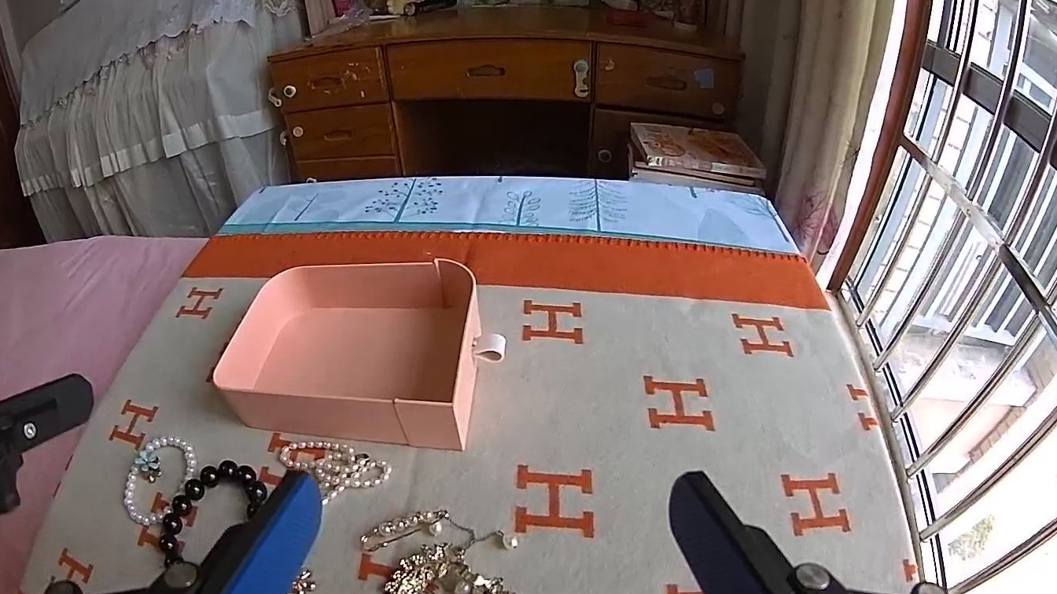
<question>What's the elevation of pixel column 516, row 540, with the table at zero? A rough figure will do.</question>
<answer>It's 0 mm up.</answer>
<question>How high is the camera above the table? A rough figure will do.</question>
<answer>The camera is at 265 mm.</answer>
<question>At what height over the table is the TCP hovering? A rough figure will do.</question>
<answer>The drop is 145 mm.</answer>
